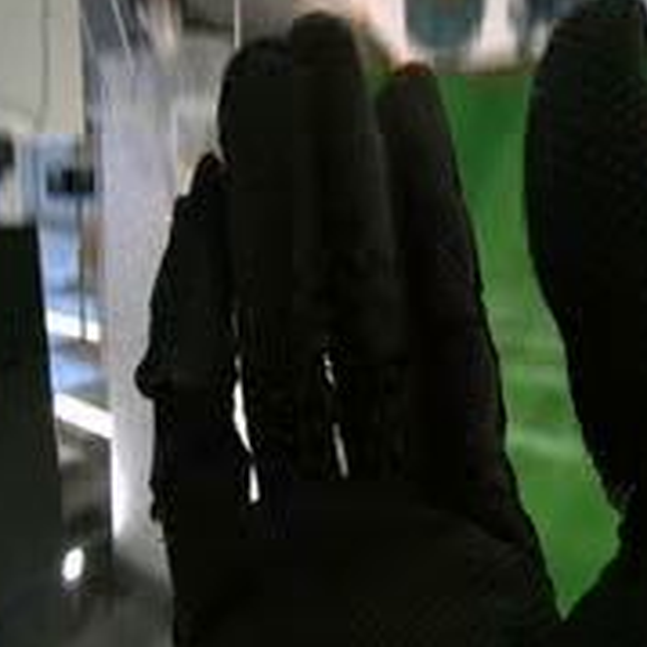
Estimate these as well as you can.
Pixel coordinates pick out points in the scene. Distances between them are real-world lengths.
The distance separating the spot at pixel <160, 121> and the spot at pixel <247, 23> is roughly 0.7 meters.
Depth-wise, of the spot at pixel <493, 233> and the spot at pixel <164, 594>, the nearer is the spot at pixel <493, 233>.
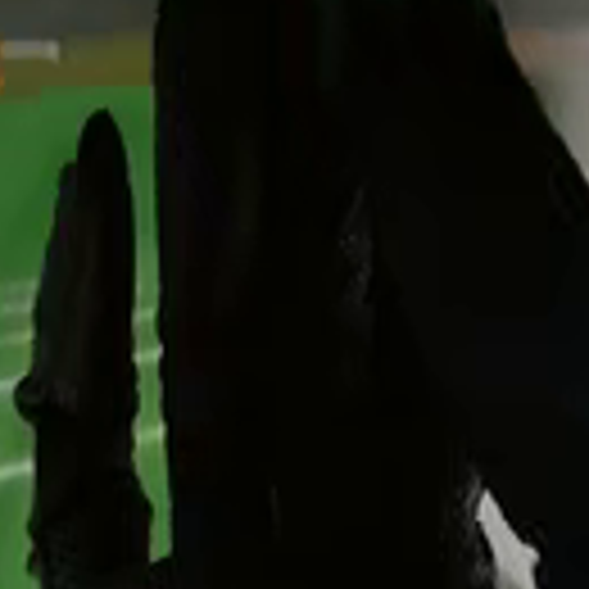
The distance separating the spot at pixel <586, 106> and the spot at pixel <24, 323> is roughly 2.6 meters.
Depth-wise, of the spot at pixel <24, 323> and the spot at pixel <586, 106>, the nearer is the spot at pixel <24, 323>.
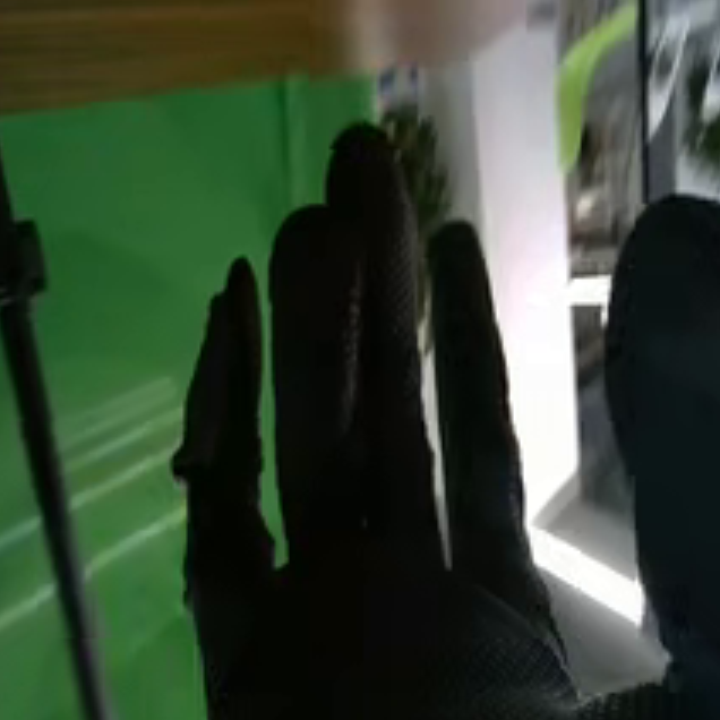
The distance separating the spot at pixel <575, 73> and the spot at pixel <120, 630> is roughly 2.6 meters.
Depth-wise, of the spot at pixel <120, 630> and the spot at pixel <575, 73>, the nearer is the spot at pixel <120, 630>.
